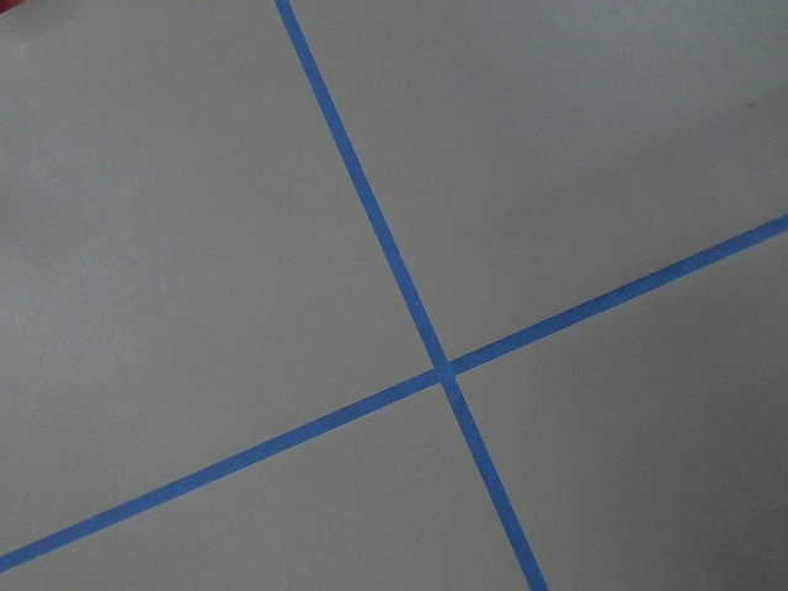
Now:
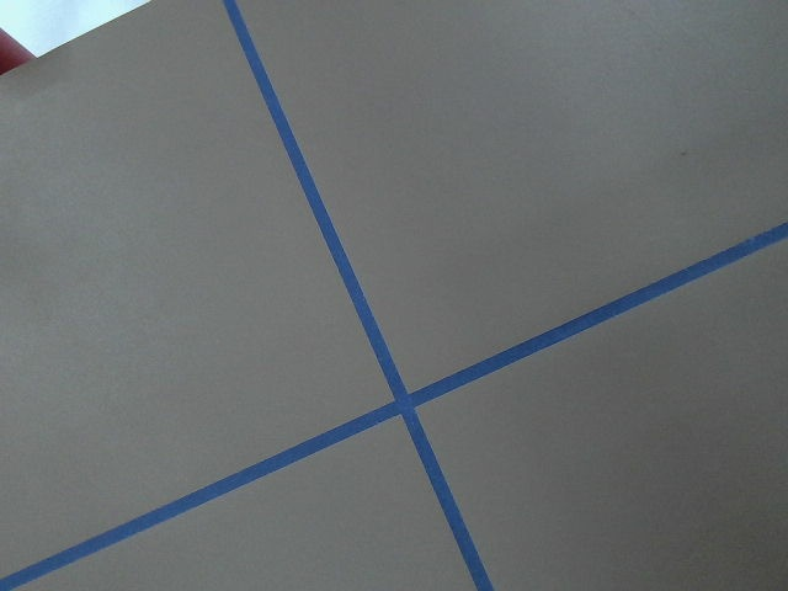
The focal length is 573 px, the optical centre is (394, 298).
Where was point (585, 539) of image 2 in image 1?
[640, 519]
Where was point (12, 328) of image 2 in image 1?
[15, 285]
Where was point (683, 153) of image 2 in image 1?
[752, 103]
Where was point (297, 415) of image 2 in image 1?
[327, 382]
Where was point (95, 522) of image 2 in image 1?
[106, 495]
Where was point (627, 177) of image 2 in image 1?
[690, 129]
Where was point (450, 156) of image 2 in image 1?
[495, 104]
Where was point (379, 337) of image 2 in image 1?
[417, 300]
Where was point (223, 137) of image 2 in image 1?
[246, 80]
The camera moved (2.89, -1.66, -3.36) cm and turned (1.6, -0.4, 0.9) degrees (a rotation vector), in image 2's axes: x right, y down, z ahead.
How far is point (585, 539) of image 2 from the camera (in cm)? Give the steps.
Match in image 1: (640, 519)
Lens distortion: small
With the camera's turn undone = (640, 519) rotated by (-1.6, 0.4, -0.9) degrees = (651, 534)
Shift in x = 651 - 585 = 66 px
Pixels from centre = 651 - 394 = 257 px
Depth = (focal length · move right - pixels from centre · move ahead) / shift = (573 · 2.89 - 257 · (-3.36)) / 66 = (1655.97 - (-863.52)) / 66 = 2519.49 / 66 = 38.2 cm
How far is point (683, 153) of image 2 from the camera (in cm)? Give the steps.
Match in image 1: (752, 103)
Lens distortion: small
With the camera's turn undone = (752, 103) rotated by (-1.6, 0.4, -0.9) degrees = (751, 114)
Shift in x = 751 - 683 = 68 px
Pixels from centre = 751 - 394 = 357 px
Depth = (focal length · move right - pixels from centre · move ahead) / shift = (573 · 2.89 - 357 · (-3.36)) / 68 = (1655.97 - (-1199.52)) / 68 = 2855.49 / 68 = 42.0 cm
